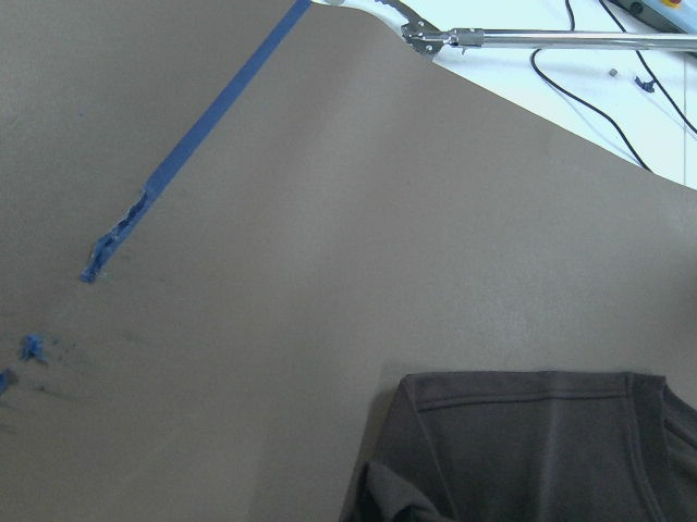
Say which is nearer to the lens: the spot at 553,203 or the spot at 77,195. Reply in plain English. -> In the depth comparison of the spot at 553,203 and the spot at 77,195, the closer one is the spot at 77,195.
how far is it the spot at 553,203 to the spot at 217,213
(Unit: millimeters) Reply in plain English. -> The spot at 553,203 and the spot at 217,213 sit about 215mm from each other.
Is the spot at 500,218 out past 200mm from the camera? Reply YES or NO. -> YES
Find the distance between the spot at 498,421 and the camera. (Unit: millimeters) Reply in plain English. -> In camera coordinates, the spot at 498,421 has a depth of 251mm.
depth from camera for the spot at 217,213
(Unit: millimeters) Reply in plain English. -> In camera coordinates, the spot at 217,213 has a depth of 266mm.
how far the spot at 334,100 from the spot at 498,421
(Unit: millimeters) Reply in plain English. -> The distance from the spot at 334,100 to the spot at 498,421 is 214mm.
If I'm looking through this camera, how far away is the spot at 334,100, in millimeters? Reply in plain English. -> The distance from the camera to the spot at 334,100 is 325mm.
Need depth of the spot at 583,356 from the camera. (Unit: millimeters) Reply in plain English. -> From the viewpoint of this photo, the spot at 583,356 is 284mm away.
